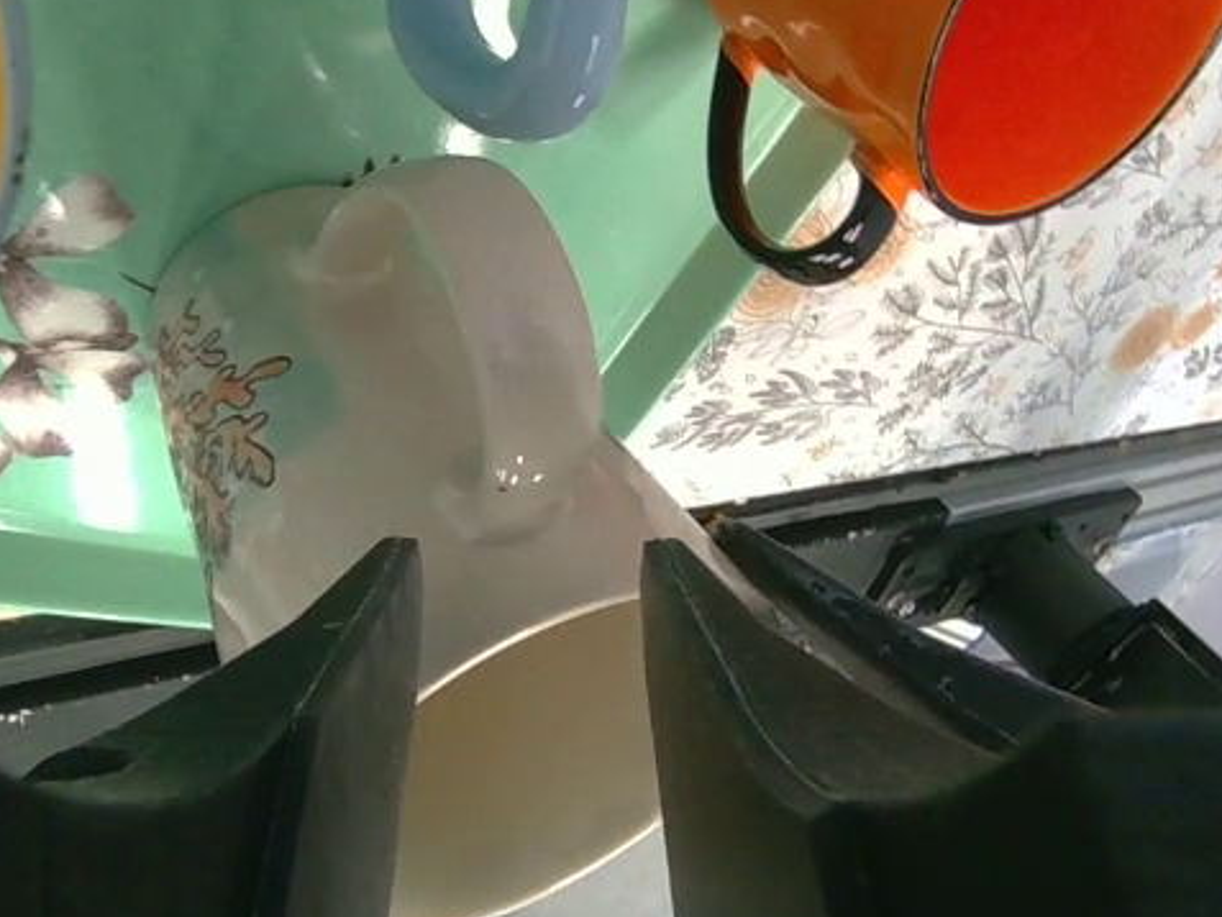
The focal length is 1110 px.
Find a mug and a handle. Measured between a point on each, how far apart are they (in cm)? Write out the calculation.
Mug: pixel (308, 357), depth ≈ 19.9 cm
Handle: pixel (488, 331), depth ≈ 16.2 cm
Offset in the image plane ≈ 3.5 cm
Depth offset = 19.9 − 16.2 = 3.7 cm
Straight-line distance = √(offset in the image plane² + depth offset²) = √(3.5² + 3.7²) = 5.1 cm
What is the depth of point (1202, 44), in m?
0.236
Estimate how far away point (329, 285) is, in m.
0.204
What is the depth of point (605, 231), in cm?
30.7
